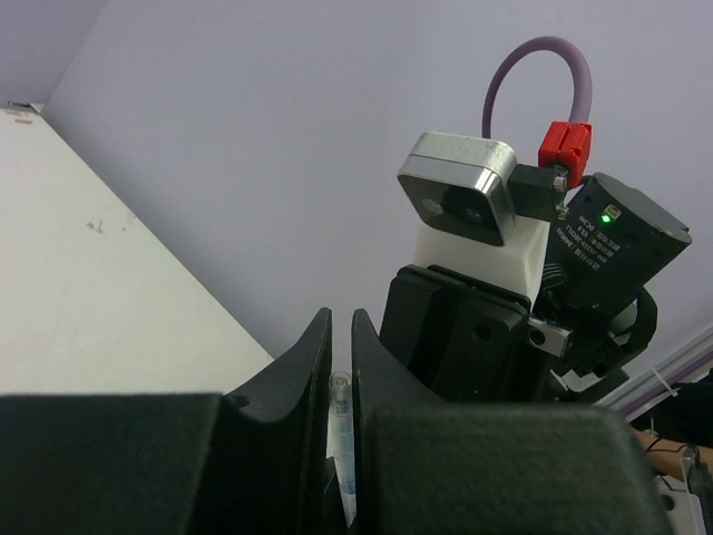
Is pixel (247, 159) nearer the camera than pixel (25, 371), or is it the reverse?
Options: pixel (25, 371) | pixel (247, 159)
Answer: pixel (25, 371)
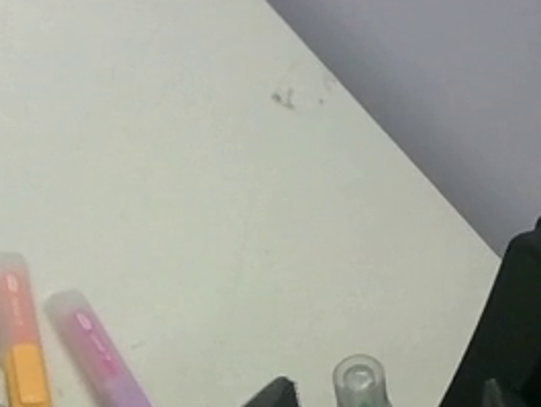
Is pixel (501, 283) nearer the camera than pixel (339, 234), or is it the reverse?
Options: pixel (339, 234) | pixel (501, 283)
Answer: pixel (501, 283)
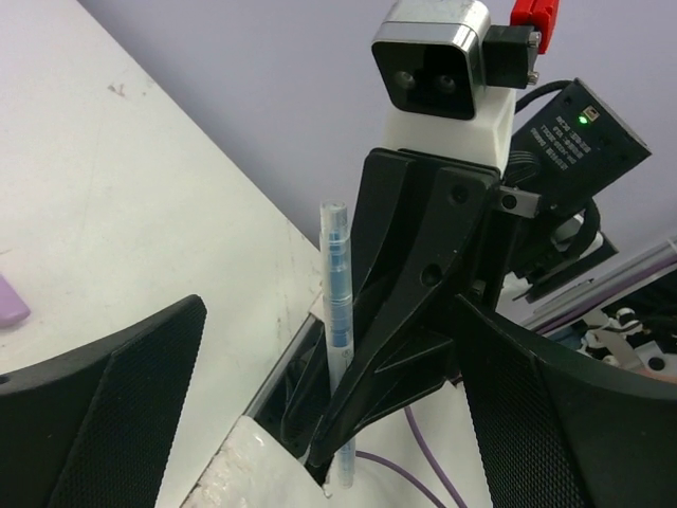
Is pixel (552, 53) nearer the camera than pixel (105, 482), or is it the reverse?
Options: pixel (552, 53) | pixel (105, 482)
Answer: pixel (105, 482)
